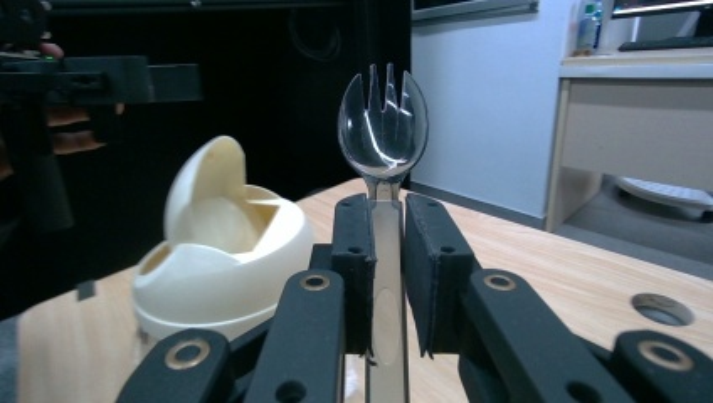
Q1. Tell me the distance from the viewpoint to the spot at (103,229). Give it in cm. Number only.
A1. 125.7

Q2. Depth check: which is nearer the camera, the spot at (323,363) or the spot at (517,269)?
A2. spot at (323,363)

Q3. Estimate the camera's range to the spot at (185,294). Give it in cm. Number only.
A3. 21.4

